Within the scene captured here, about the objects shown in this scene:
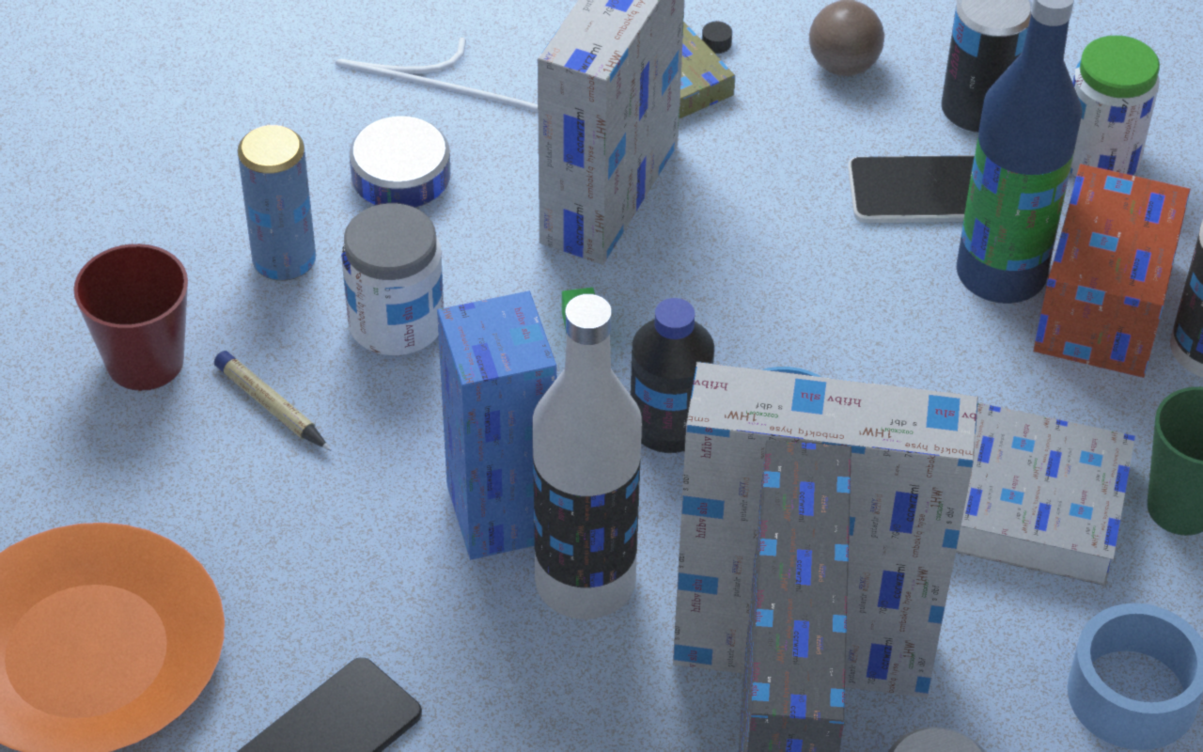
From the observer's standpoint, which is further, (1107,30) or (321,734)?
(1107,30)

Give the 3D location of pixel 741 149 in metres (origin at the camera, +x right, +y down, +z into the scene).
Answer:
(0.121, -0.196, 2.236)

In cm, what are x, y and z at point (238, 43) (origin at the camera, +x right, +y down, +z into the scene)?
(-32.5, -29.8, 231.6)

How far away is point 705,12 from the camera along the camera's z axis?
2.349 meters

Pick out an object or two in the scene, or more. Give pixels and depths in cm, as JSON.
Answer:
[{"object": "ball", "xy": [846, 38], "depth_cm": 224.7}, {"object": "cup", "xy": [134, 300], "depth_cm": 206.5}]

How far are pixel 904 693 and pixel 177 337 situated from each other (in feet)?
2.060

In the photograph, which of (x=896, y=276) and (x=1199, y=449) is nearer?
(x=1199, y=449)

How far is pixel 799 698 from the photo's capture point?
4.991ft

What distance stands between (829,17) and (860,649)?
0.656 meters

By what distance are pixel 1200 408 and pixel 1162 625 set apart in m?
0.180

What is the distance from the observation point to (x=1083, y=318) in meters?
2.043

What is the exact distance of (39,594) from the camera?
6.294ft

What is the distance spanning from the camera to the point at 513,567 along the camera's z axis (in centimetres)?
194.6

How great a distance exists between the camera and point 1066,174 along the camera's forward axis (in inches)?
79.98

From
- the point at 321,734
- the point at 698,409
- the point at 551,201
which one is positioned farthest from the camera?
the point at 551,201

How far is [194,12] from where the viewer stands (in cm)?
234.1

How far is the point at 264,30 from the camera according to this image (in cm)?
232.7

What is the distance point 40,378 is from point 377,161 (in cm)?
33.6
